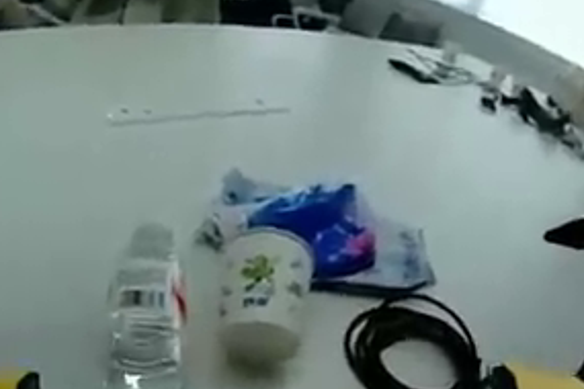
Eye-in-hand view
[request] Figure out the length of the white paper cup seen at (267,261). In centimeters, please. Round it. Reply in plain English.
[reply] End to end, the white paper cup seen at (267,261) spans about 10cm.
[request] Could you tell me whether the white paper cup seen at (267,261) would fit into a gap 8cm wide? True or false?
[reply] True
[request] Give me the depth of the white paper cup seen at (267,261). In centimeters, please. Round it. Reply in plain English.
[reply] The camera is separated from the white paper cup seen at (267,261) by 30cm.
